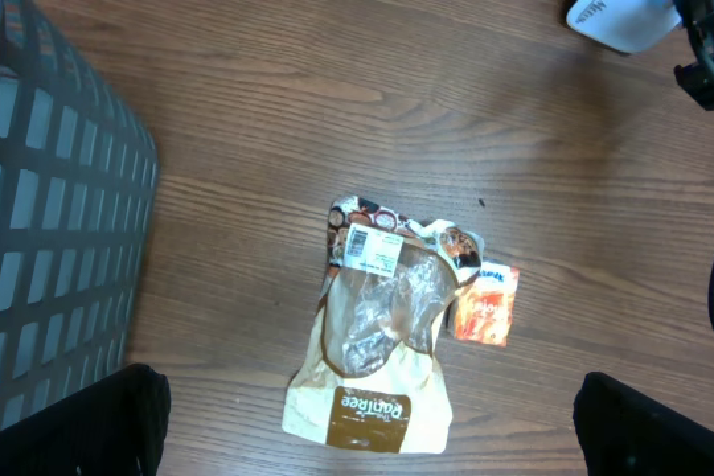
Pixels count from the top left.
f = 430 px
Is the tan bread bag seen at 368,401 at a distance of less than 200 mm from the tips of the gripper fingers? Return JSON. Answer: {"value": false}
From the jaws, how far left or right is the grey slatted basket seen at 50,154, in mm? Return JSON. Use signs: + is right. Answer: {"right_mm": -153}
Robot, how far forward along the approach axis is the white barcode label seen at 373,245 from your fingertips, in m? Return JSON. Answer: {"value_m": 0.267}
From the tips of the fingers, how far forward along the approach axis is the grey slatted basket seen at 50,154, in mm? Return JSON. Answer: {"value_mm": 131}
